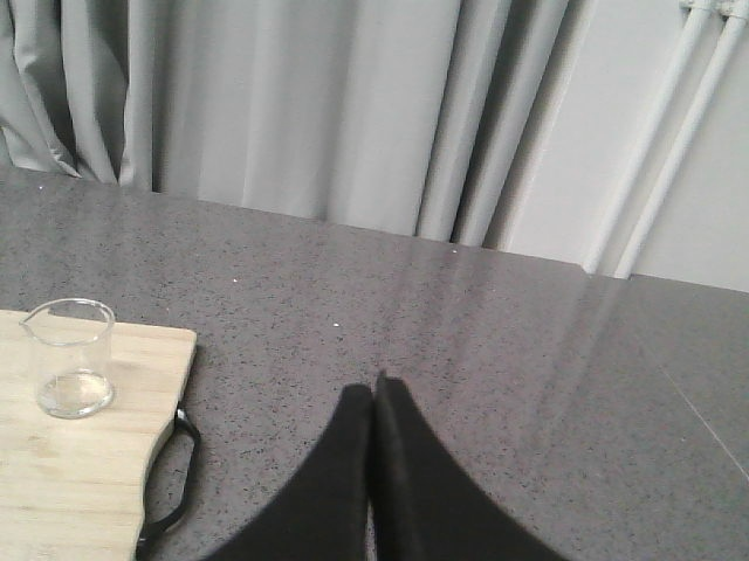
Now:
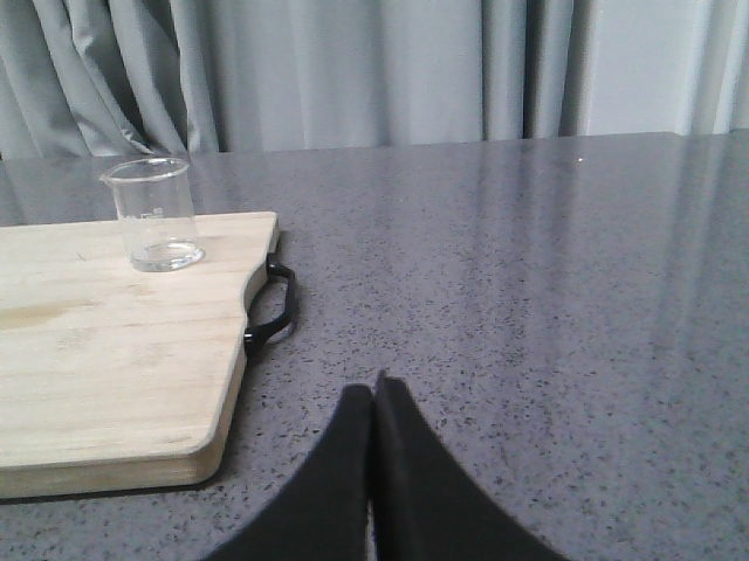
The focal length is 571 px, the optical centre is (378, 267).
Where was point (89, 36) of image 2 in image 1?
[33, 54]
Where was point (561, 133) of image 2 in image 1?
[485, 244]
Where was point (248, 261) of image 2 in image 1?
[157, 416]
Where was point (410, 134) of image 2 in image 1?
[347, 212]
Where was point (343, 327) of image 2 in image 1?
[235, 520]
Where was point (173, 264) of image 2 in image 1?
[80, 410]
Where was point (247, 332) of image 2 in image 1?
[141, 537]
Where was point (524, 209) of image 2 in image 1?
[432, 358]
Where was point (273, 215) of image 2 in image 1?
[192, 337]
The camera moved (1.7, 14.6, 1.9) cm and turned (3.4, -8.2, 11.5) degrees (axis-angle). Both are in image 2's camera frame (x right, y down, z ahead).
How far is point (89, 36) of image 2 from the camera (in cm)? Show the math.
In image 1: (33, 54)
Lens distortion: small
Without the rotation = (33, 54) rotated by (-3.4, 8.2, -11.5) degrees = (112, 164)
Disparity in y = 164 - 36 = 128 px
Pixels from centre = 164 - 267 = -103 px
Depth = (focal length × move down - pixels from centre × move ahead) / disparity = (571 × 14.6 - (-103) × 1.9) / 128 = (8336.6 - (-195.7)) / 128 = 8532.3 / 128 = 66.7 cm
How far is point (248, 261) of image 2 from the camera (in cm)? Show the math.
In image 1: (157, 416)
Lens distortion: small
Without the rotation = (157, 416) rotated by (-3.4, 8.2, -11.5) degrees = (279, 478)
Disparity in y = 478 - 261 = 217 px
Pixels from centre = 478 - 267 = 211 px
Depth = (focal length × move down - pixels from centre × move ahead) / disparity = (571 × 14.6 - 211 × 1.9) / 217 = (8336.6 - 400.9) / 217 = 7935.7 / 217 = 36.6 cm
